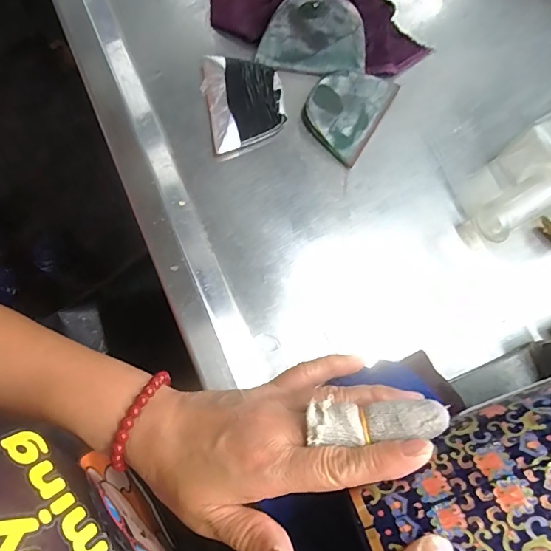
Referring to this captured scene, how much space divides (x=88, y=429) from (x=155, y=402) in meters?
0.042

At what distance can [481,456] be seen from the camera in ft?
0.690

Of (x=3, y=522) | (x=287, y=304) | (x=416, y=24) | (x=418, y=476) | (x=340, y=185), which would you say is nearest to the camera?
(x=3, y=522)

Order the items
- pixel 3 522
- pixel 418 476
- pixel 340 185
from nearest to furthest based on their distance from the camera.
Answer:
pixel 3 522 < pixel 418 476 < pixel 340 185

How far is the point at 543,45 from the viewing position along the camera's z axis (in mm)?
443

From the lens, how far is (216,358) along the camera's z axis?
1.034 ft

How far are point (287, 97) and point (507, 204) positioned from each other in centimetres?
18.3

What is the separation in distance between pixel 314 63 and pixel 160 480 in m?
0.333

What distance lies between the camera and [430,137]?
0.397 meters

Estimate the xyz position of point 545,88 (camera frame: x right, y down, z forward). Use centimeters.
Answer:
(22.3, -15.4, 42.7)

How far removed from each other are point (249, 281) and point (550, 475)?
0.698 feet

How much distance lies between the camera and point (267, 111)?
0.379 m

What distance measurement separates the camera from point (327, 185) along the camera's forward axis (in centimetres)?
37.4

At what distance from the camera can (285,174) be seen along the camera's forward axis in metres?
0.371

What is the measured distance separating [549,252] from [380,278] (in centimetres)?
13.8

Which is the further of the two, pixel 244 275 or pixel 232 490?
pixel 244 275

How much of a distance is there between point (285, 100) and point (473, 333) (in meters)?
0.231

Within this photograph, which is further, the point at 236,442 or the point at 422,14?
the point at 422,14

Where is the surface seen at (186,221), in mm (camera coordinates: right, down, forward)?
(-69, -40, 346)

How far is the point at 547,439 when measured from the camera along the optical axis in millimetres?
207

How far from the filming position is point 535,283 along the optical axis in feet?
1.232

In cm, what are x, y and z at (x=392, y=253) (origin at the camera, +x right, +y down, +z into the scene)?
(8.8, -1.5, 36.5)

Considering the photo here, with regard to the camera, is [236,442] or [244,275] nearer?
[236,442]
